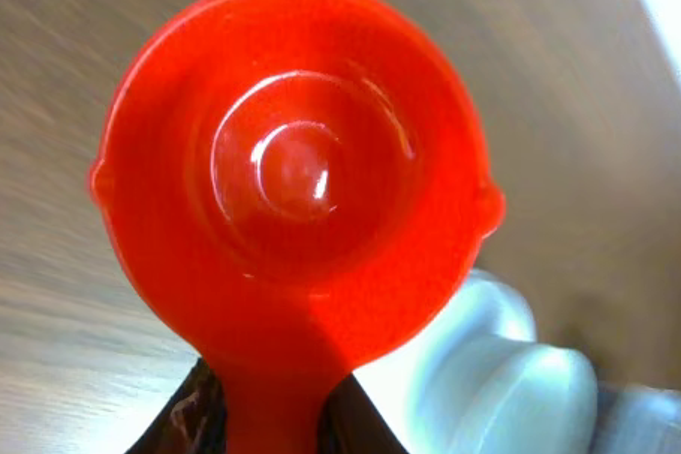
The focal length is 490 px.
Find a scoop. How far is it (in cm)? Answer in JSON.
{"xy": [300, 198], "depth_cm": 9.7}
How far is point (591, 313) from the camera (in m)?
0.463
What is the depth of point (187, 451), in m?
0.060
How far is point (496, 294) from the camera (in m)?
0.300
